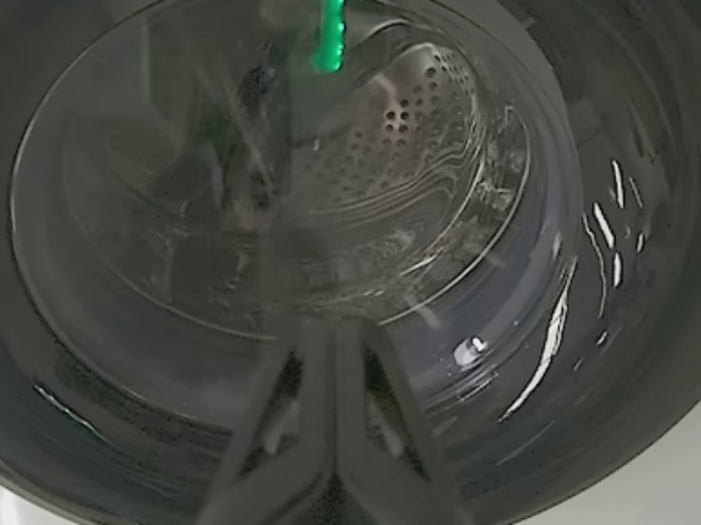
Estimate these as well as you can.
| spatial distance the surface at [69, 341] to the surface at [556, 20] | 0.30 metres |
| depth of the surface at [556, 20] | 0.39 metres |
| estimated depth of the surface at [151, 6] | 0.39 metres |
